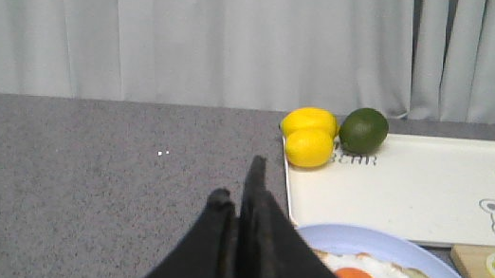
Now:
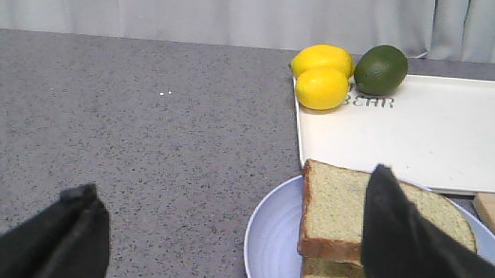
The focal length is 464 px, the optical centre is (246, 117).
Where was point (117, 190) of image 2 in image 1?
[117, 245]
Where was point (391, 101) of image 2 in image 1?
[374, 158]
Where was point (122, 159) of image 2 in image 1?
[122, 216]
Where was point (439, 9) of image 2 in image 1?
[415, 74]
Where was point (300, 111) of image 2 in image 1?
[289, 169]
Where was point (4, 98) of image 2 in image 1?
[12, 159]
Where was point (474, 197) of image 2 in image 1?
[451, 249]
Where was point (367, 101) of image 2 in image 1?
[352, 158]
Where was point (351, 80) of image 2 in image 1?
[336, 139]
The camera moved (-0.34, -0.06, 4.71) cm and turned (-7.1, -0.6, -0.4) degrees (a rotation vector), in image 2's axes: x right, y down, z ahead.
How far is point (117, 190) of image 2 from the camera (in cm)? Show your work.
In image 1: (117, 245)
Lens distortion: small
With the camera's turn undone = (117, 245) rotated by (7.1, 0.6, 0.4) degrees = (125, 184)
Parallax in x = 125 - 117 = 8 px, too small to triangulate
Estimated depth: about 47.6 cm
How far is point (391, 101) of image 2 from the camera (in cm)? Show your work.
In image 1: (374, 158)
Lens distortion: small
With the camera's turn undone = (374, 158) rotated by (7.1, 0.6, 0.4) degrees = (379, 101)
Parallax in x = 379 - 391 = -12 px
Pixels from centre = 379 - 246 = 133 px
Depth = (focal length * move right - pixels from centre * move ahead) / parallax = (464 * (-0.34) - 133 * 4.71) / (-12) = (-157.76 - 626.43) / (-12) = -784.19 / (-12) = 65.3 cm
